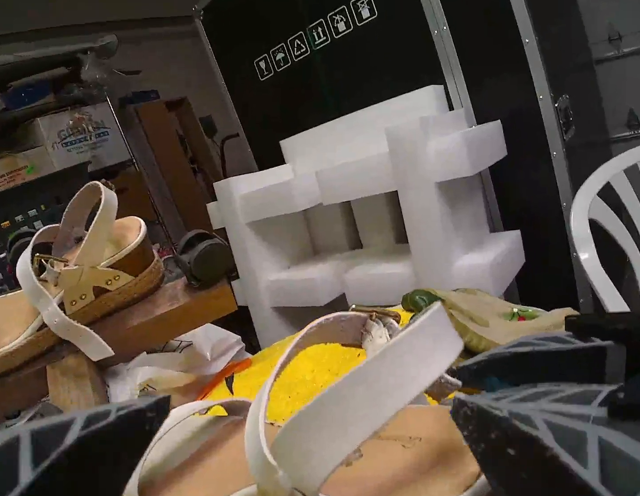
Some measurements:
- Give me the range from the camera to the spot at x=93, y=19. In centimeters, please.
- roughly 252.9 cm
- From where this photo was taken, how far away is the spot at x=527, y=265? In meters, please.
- roughly 1.128 m
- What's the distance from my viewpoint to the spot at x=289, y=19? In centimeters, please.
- roughly 133.5 cm
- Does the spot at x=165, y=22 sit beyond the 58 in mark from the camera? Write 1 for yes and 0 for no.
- 1
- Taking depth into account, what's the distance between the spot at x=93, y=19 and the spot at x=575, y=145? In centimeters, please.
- roughly 275.5 cm
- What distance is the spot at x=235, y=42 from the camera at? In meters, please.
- roughly 1.511 m
